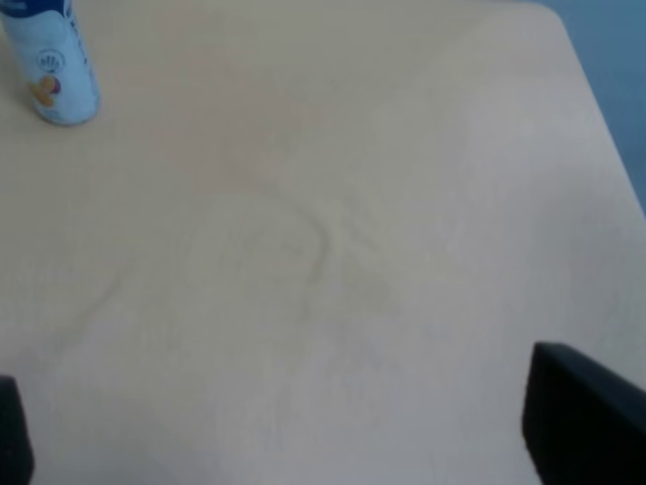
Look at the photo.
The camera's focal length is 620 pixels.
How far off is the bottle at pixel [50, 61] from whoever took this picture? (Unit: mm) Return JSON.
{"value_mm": 450}
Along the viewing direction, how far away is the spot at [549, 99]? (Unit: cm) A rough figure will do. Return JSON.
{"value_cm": 56}
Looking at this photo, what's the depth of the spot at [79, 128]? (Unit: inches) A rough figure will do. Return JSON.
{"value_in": 20}
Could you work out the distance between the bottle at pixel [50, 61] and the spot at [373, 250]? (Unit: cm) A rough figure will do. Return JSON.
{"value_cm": 27}
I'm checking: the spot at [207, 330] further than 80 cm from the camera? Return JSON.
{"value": false}
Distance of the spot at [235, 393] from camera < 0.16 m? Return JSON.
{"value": false}
